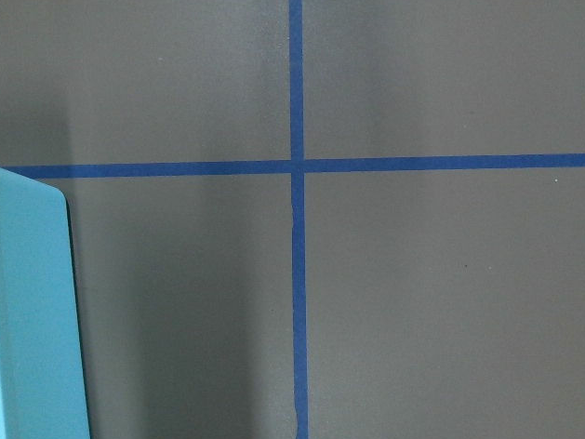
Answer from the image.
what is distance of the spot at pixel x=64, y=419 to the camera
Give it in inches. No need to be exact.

11 in.

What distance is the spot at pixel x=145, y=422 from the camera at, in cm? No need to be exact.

33 cm.

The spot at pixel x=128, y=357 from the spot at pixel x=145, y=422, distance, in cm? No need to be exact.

5 cm.

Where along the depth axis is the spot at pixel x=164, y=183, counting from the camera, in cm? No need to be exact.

33 cm.

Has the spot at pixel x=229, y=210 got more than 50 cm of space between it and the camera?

No.

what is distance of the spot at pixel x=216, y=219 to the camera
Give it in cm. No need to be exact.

33 cm.

